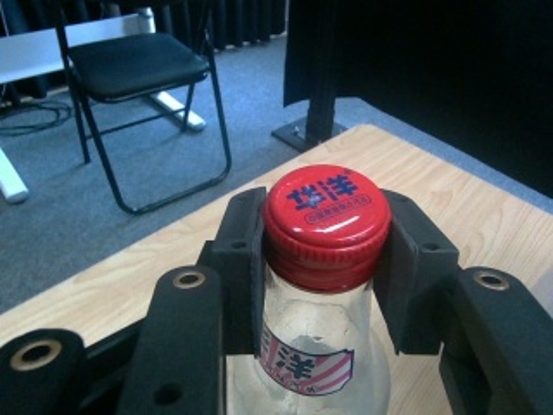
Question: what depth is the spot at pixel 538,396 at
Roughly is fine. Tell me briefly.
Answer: It's about 47mm away.

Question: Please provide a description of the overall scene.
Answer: A black gripper holds a clear bottle by its red cap, above a surface with a light wood finish. Behind it, a black folding chair stands on a blue-grey carpet near a white-legged table. Dark curtains or panels are visible in the background.

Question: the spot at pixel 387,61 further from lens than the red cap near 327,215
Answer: Yes

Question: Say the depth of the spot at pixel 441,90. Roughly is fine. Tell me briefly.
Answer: About 1303mm.

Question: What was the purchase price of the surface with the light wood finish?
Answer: The photo cannot show its price.

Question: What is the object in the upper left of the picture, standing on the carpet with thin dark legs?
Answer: It is a black folding chair.

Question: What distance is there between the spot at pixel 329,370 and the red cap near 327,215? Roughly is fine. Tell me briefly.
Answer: approx 41mm

